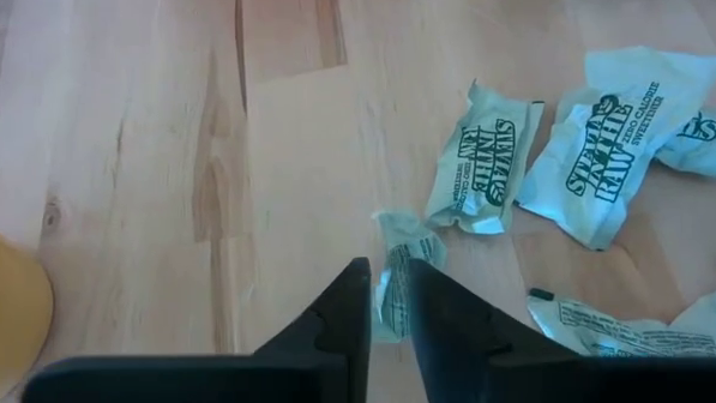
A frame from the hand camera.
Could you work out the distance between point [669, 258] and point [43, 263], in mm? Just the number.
218

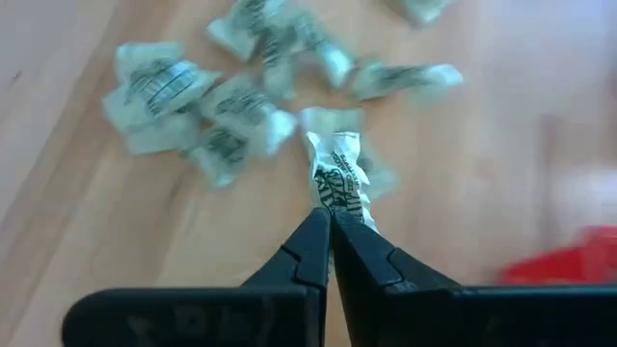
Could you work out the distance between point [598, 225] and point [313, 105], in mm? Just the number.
169

